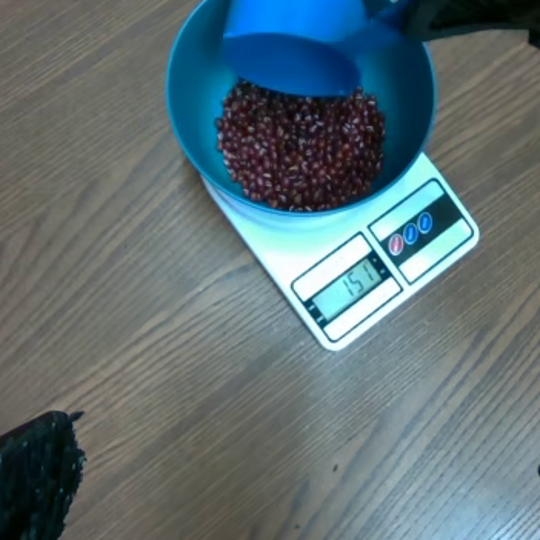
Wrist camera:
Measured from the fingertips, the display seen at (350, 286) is 28 centimeters away.
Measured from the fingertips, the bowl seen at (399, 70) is 31 centimeters away.
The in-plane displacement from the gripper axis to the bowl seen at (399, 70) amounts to 5 centimeters right and 4 centimeters up.
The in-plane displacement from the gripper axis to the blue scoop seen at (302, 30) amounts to 1 centimeter to the left and 7 centimeters up.
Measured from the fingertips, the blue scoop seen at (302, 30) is 23 centimeters away.
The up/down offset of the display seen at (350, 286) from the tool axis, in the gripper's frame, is 11 centimeters down.
